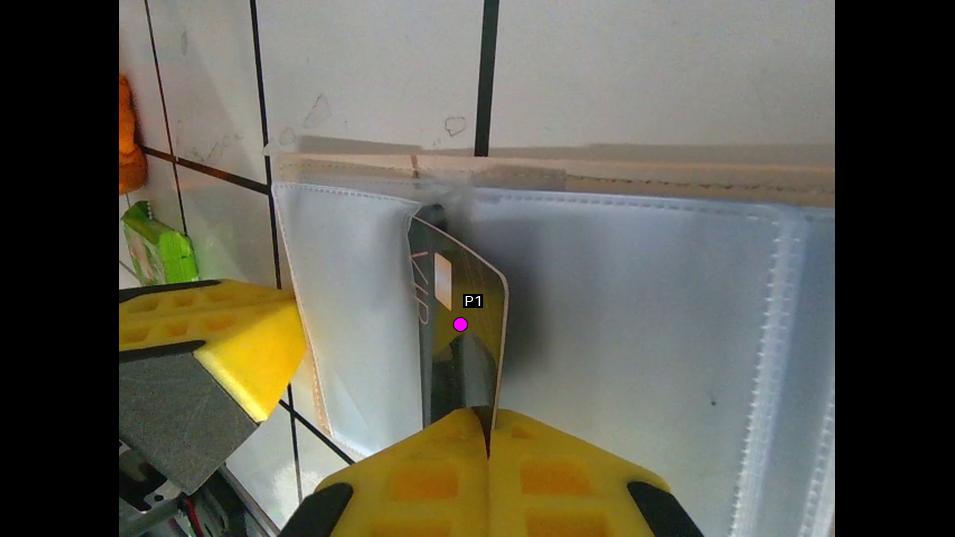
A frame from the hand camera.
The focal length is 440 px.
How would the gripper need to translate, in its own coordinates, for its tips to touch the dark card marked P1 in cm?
0.6cm to the left, 1.8cm up, 1.5cm forward
